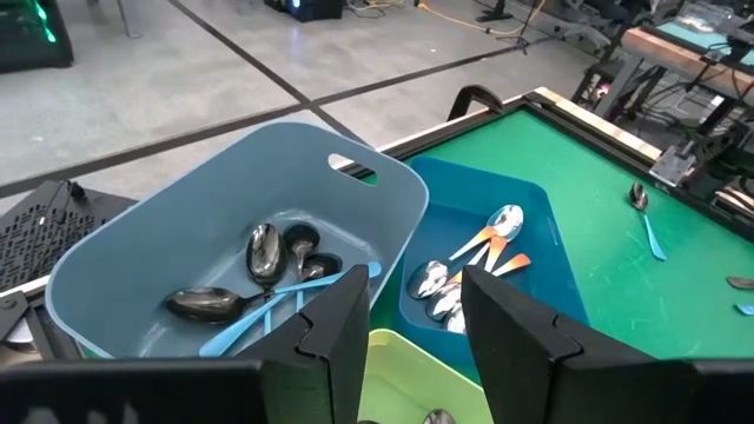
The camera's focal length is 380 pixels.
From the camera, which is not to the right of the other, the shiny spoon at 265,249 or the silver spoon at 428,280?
The shiny spoon
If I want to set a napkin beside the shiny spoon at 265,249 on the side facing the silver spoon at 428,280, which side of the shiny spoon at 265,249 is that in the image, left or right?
Right
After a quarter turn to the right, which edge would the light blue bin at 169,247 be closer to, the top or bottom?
Top
